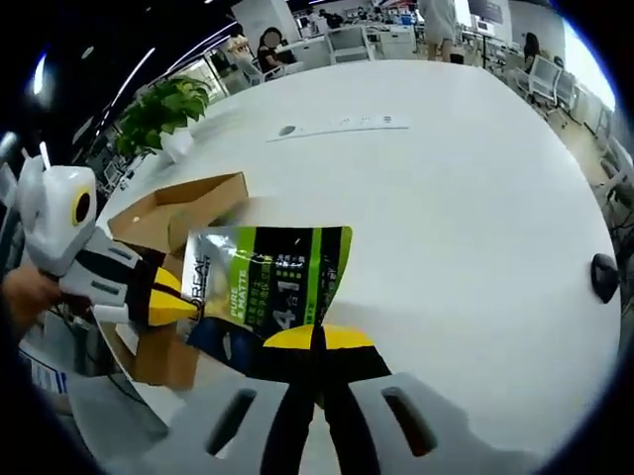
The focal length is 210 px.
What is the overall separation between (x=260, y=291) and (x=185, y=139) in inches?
27.65

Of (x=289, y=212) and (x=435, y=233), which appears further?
(x=289, y=212)

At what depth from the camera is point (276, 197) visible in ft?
0.99

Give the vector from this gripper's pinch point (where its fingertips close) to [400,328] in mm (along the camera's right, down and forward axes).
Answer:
(64, 31, 38)

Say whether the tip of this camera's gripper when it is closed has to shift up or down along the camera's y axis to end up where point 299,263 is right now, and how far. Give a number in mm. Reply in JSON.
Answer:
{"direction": "up", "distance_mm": 36}

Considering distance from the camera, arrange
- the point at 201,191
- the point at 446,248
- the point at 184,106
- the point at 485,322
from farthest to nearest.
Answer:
the point at 184,106, the point at 201,191, the point at 446,248, the point at 485,322

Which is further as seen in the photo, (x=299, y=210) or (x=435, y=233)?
(x=299, y=210)

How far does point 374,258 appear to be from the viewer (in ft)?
0.69

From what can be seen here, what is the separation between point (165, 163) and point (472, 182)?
3.013 ft

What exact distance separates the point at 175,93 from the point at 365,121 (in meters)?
0.55

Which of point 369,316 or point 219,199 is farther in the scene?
point 219,199

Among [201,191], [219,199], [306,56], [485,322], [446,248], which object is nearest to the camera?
[485,322]

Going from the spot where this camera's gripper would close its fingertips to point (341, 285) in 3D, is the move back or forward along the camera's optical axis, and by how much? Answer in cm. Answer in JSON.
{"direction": "forward", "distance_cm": 7.7}

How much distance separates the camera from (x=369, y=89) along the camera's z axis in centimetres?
43.3

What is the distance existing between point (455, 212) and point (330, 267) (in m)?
0.18

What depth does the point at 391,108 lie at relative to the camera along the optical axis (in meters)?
0.36

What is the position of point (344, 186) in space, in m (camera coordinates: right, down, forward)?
(0.035, -0.063, 0.274)

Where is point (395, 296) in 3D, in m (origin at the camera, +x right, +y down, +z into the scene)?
(0.074, 0.060, 0.183)

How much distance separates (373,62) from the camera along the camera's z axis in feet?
1.93

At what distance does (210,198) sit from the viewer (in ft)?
0.72

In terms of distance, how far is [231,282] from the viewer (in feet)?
0.48

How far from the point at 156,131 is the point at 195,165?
0.20m

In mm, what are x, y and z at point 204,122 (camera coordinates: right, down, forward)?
(-502, -495, 729)

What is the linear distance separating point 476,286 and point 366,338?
0.15 m

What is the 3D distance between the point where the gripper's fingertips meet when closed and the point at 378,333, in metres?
0.07

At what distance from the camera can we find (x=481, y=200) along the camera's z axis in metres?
0.20

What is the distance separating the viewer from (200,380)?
0.593 ft
